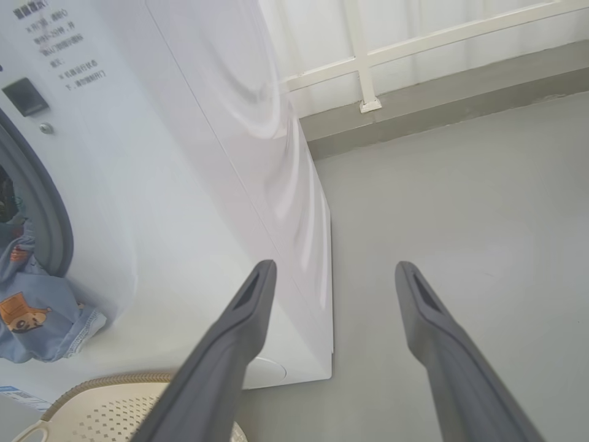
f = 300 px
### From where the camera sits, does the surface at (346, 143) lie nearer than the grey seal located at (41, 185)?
No

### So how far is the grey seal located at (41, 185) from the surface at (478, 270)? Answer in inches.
24.5 inches

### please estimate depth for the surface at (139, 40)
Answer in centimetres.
Roughly 20.3 centimetres from the viewpoint.

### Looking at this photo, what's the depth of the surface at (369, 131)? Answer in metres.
Estimated at 1.026 metres.

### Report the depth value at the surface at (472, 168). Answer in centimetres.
76.5 centimetres, roughly.

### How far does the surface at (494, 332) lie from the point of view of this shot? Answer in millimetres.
Looks like 427 millimetres.

